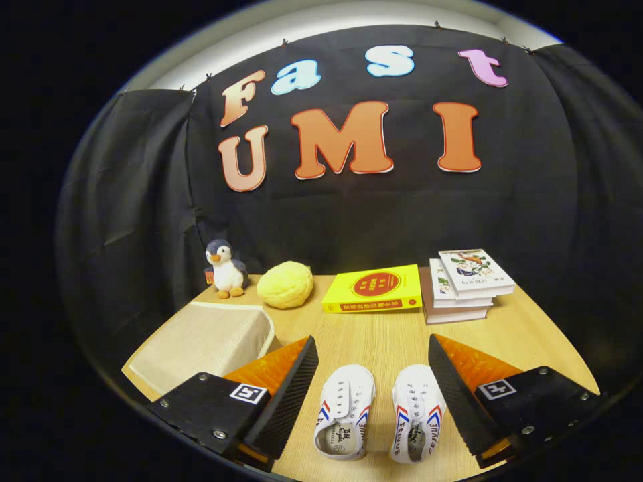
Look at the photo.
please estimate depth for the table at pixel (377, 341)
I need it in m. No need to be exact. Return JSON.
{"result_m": 0.43}
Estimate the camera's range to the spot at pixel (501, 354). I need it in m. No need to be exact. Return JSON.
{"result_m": 0.27}
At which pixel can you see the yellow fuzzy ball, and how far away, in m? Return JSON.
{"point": [284, 284], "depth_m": 0.60}
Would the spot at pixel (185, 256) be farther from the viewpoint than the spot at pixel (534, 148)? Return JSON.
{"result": true}
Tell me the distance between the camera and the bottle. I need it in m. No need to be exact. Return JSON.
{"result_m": null}
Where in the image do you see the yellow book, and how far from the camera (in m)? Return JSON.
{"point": [374, 289], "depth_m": 0.56}
